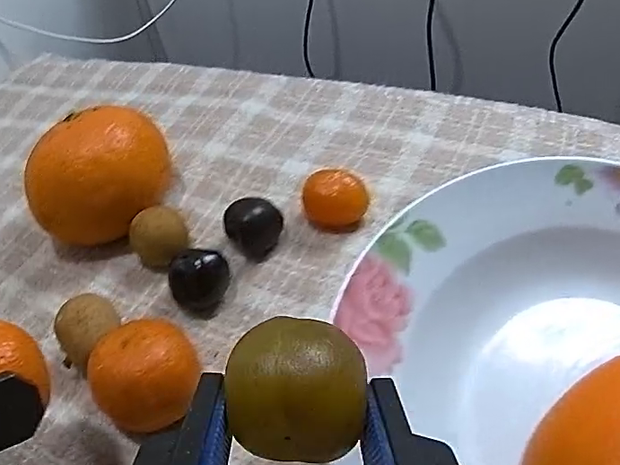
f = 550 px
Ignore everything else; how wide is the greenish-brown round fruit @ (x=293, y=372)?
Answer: 2.9 cm.
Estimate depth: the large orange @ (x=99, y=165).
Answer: 22.6 cm.
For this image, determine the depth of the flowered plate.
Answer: 19.0 cm.
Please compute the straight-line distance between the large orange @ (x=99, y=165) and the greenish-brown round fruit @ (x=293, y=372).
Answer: 15.7 cm.
